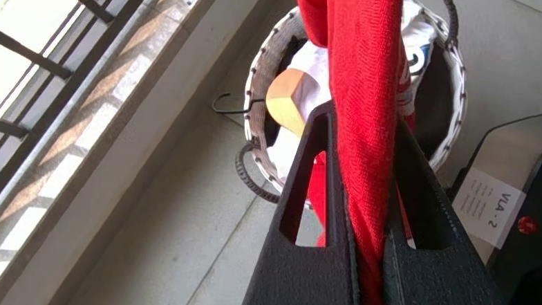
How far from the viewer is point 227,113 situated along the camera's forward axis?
1.14 m

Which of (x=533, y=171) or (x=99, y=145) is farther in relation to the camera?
(x=99, y=145)

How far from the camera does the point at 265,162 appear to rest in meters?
0.76

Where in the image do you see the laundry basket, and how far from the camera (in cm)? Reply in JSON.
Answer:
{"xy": [458, 79], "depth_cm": 68.0}

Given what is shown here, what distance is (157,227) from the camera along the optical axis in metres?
1.13

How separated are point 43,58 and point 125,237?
20.03 inches

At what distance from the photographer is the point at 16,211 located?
0.91 m

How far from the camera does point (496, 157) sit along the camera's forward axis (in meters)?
0.72

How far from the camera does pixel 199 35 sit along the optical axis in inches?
38.03

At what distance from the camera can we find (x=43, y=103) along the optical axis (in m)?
0.87

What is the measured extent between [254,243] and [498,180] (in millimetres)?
565

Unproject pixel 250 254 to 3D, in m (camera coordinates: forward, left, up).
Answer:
(1.060, 0.045, -0.236)

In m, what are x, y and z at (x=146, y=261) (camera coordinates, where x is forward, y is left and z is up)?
(1.124, 0.295, -0.260)

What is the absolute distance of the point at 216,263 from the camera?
107.9cm

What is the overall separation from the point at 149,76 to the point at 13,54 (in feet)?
0.77

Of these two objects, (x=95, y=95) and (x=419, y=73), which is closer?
(x=419, y=73)
